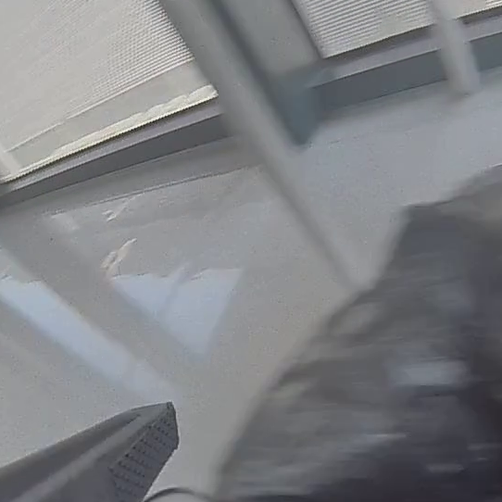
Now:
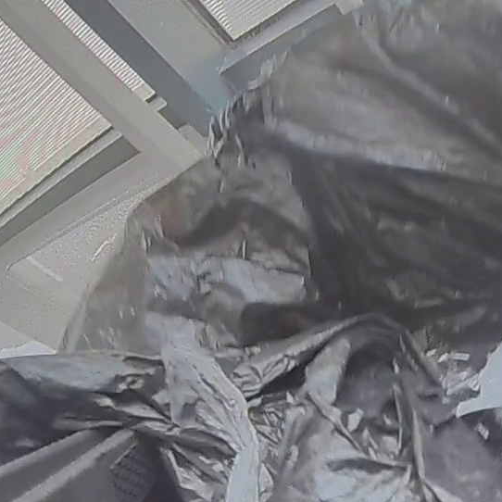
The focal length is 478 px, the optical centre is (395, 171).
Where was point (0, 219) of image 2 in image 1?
[48, 169]
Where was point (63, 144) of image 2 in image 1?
[134, 115]
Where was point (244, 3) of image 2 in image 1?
[348, 29]
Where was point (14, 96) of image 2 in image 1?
[94, 58]
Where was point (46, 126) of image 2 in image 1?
[120, 95]
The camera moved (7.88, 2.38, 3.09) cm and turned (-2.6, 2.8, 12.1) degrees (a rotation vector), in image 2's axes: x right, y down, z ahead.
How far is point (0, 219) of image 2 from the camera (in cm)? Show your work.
Same point in image 1: (48, 169)
Lens distortion: too large to triangulate
Depth by eye ~ 114.5 cm
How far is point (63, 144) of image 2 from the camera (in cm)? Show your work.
Same point in image 1: (134, 115)
Lens distortion: too large to triangulate
Depth by eye ~ 99.4 cm
